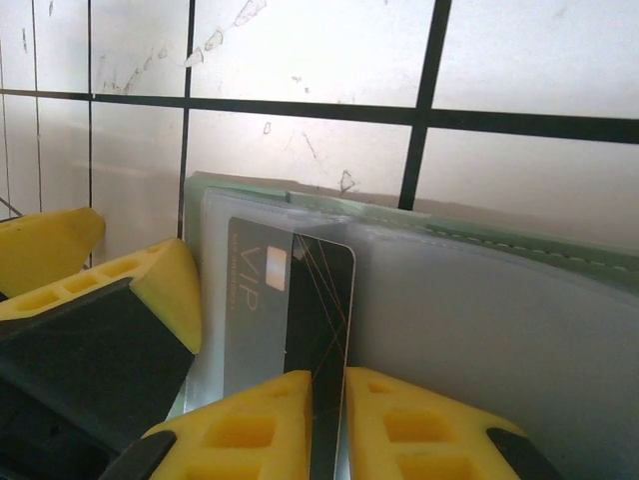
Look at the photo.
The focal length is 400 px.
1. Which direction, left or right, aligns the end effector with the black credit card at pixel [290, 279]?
left
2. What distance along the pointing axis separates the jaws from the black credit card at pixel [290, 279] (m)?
0.029
